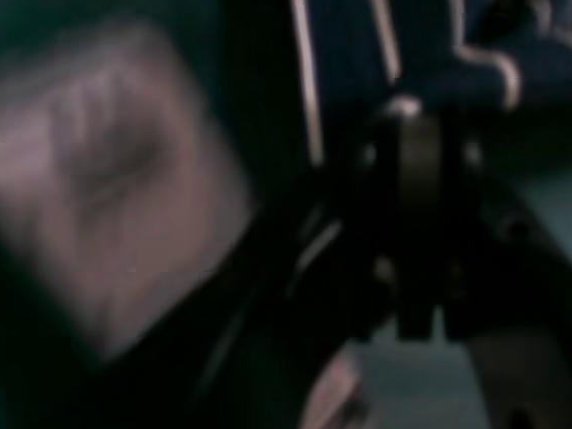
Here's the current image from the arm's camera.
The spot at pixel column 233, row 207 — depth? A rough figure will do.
14 cm
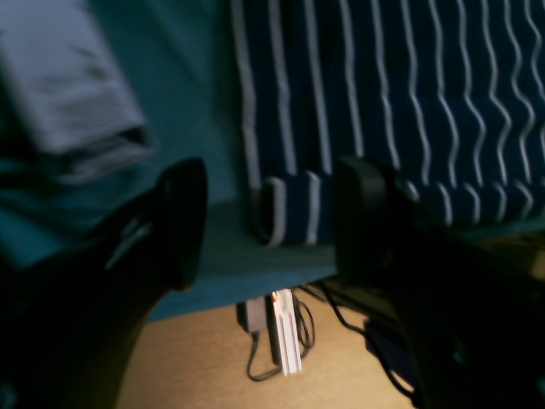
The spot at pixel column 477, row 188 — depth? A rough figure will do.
24 cm
